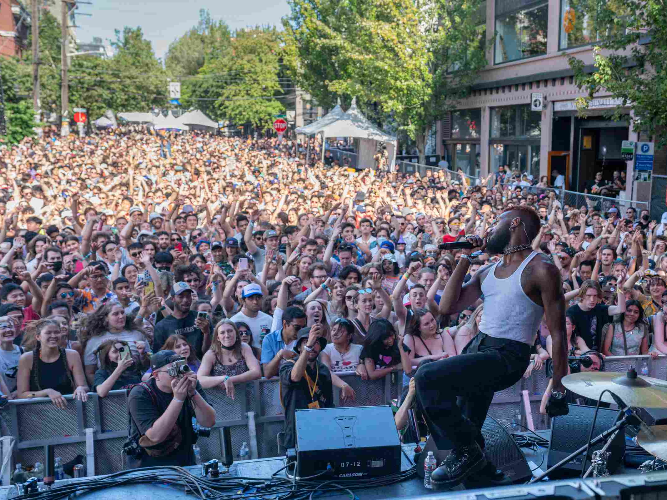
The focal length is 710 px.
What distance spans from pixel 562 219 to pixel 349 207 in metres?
4.25

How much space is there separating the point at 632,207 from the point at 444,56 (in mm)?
14517

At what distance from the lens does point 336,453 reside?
4.41 metres

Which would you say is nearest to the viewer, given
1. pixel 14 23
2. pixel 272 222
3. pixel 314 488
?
pixel 314 488

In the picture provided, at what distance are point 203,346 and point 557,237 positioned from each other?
8.19 metres

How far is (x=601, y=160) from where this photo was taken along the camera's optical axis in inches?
968

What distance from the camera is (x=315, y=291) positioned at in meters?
7.79

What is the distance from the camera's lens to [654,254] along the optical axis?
11.4 metres

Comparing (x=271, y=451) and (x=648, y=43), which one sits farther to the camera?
(x=648, y=43)

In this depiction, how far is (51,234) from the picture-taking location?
11.2 meters

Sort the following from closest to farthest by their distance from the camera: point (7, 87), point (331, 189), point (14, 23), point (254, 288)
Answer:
1. point (254, 288)
2. point (331, 189)
3. point (7, 87)
4. point (14, 23)

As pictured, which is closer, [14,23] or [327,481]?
[327,481]

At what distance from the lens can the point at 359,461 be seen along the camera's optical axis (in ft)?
14.6

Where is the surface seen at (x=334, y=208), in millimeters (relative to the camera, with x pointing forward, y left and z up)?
(14266, -25, 844)

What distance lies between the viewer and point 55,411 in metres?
5.87

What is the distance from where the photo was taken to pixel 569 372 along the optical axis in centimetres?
487

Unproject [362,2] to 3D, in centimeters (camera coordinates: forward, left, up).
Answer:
(2995, -124, 1047)

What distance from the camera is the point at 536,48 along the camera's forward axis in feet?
85.1

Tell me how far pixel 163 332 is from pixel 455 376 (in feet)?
12.6

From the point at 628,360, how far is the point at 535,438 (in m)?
2.31

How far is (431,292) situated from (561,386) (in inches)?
116

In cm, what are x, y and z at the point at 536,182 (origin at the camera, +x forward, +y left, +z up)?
(2561, -734, 243)
